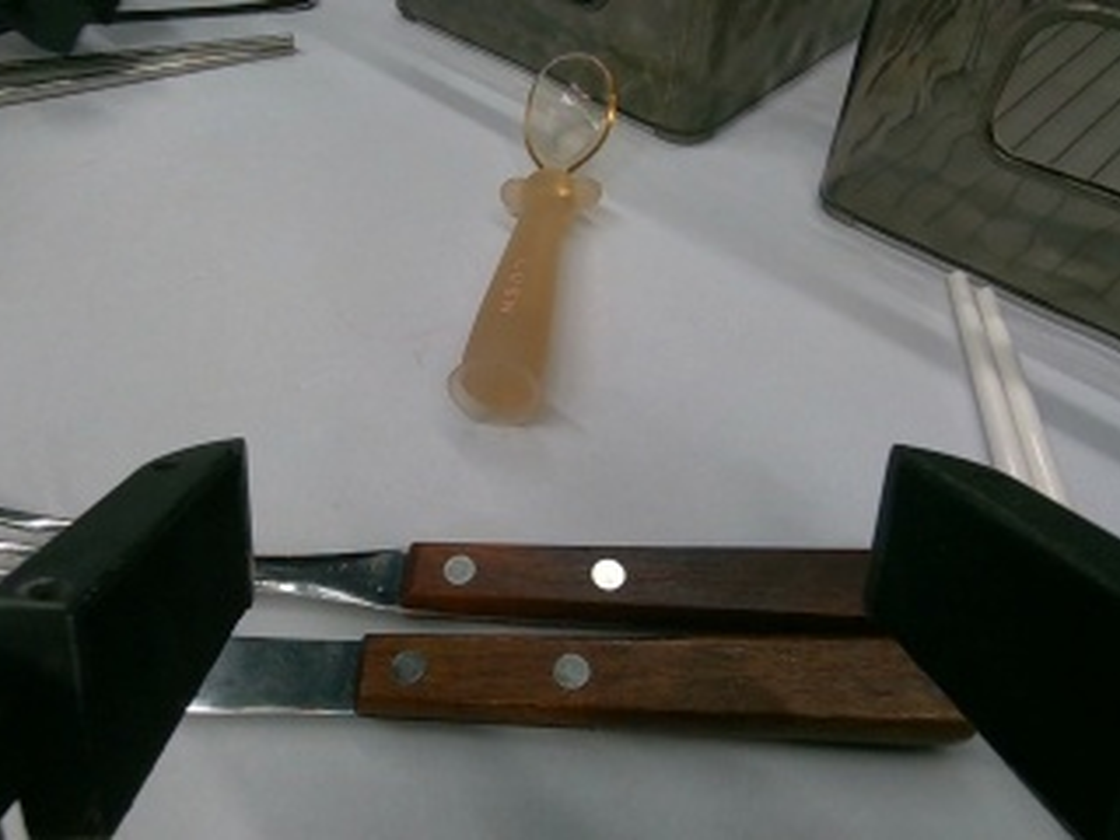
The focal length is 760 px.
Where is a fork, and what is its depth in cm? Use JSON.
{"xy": [572, 586], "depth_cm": 13.4}
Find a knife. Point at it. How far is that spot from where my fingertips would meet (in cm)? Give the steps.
Where the fingertips would meet: at (542, 464), depth ≈ 11.2 cm
Knife: at (834, 691), depth ≈ 11.8 cm
Forward = object depth − fingertip depth = 11.8 − 11.2 = 0.6 cm
Right of the fingertips ≈ 4.6 cm
Down from the fingertips ≈ 3.6 cm
Total distance = √(forward² + right² + down²) = √(0.6² + 4.6² + 3.6²) = 5.9 cm
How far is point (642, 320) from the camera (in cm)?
18.5
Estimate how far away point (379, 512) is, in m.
0.16
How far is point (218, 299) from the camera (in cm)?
20.4
